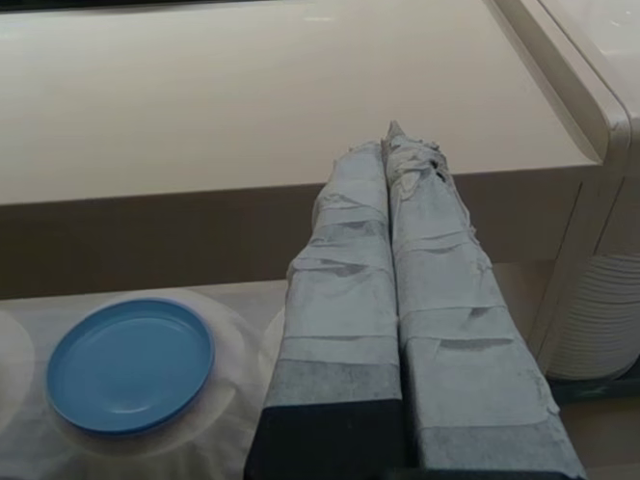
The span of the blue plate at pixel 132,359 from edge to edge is 19.2 cm.
